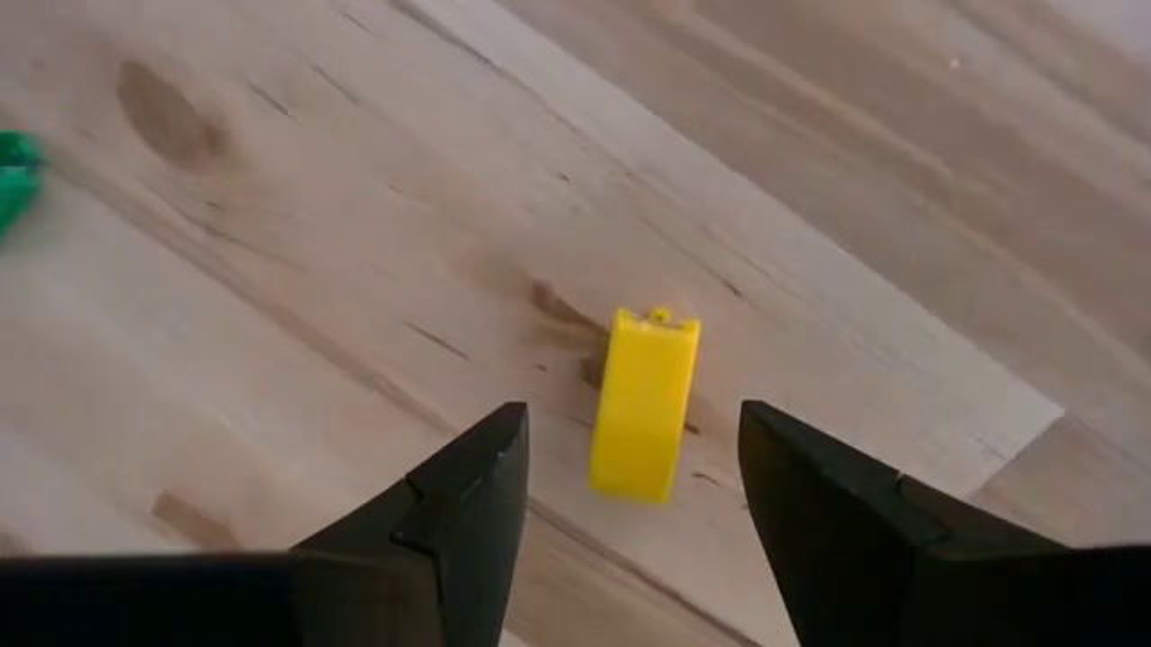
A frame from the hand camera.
The true width of the small yellow stapler near (642, 403) is 1.8 cm.
In camera coordinates, the small yellow stapler near (642, 403) has a depth of 11.8 cm.
Lengthwise, the small yellow stapler near (642, 403) comes in at around 4.2 cm.
